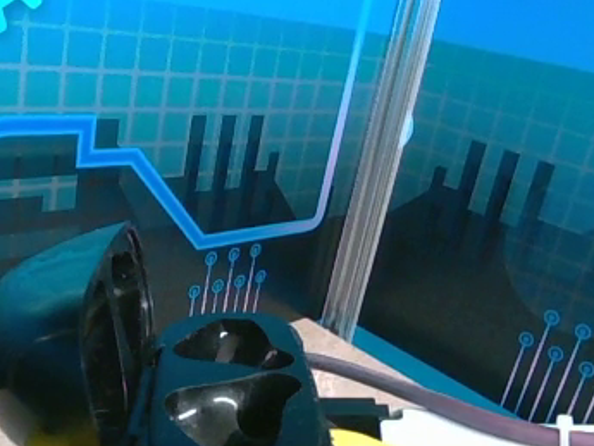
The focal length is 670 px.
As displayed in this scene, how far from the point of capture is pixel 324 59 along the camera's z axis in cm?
80.8

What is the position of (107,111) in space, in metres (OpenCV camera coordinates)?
(-0.176, -0.104, 0.608)

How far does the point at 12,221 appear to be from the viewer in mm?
572

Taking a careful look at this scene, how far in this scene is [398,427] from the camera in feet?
0.80

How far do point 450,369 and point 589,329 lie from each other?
192mm

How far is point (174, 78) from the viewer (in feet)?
2.14

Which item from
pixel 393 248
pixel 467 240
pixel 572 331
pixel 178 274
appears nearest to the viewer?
pixel 178 274

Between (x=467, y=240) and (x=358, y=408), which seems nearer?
(x=358, y=408)

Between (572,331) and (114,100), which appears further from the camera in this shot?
(572,331)

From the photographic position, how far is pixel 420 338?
3.083 feet

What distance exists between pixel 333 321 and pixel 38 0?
63.0cm

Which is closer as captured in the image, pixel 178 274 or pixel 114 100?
pixel 114 100

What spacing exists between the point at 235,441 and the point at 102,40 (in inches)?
21.94

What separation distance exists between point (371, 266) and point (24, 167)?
0.55 meters

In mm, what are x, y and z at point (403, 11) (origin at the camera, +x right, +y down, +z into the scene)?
(133, -268, 866)

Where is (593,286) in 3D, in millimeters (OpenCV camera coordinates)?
(328, 71, 783)

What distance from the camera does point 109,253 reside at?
0.271ft

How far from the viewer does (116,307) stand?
3.29 inches

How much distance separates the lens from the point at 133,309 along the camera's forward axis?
0.290 ft

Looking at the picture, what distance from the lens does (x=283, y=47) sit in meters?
0.75

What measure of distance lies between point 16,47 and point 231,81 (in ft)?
0.81

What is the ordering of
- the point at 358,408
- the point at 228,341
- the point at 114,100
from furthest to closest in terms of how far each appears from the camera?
the point at 114,100, the point at 358,408, the point at 228,341

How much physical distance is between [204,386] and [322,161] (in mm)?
806
